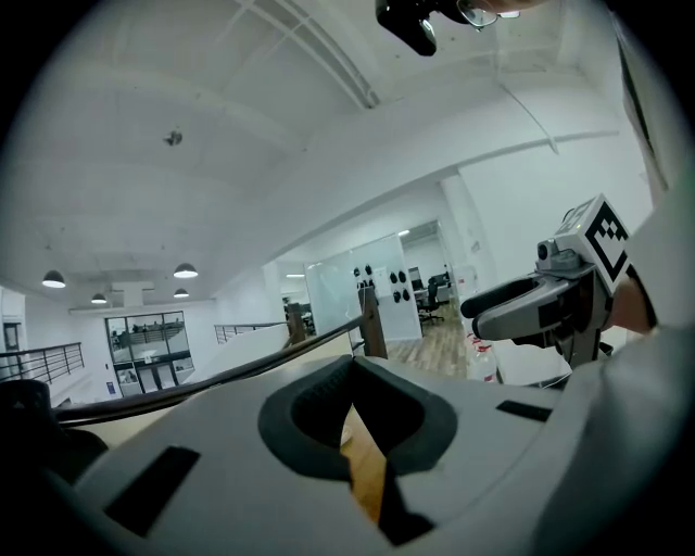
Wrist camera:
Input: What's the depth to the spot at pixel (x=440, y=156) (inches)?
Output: about 46.7 inches
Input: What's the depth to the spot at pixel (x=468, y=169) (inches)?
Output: about 45.2 inches
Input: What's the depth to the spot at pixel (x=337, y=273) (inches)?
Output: about 171.7 inches
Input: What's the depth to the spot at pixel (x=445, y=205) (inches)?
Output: about 112.5 inches
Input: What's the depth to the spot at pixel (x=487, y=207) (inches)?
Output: about 43.5 inches
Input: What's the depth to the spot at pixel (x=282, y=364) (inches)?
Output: about 28.1 inches
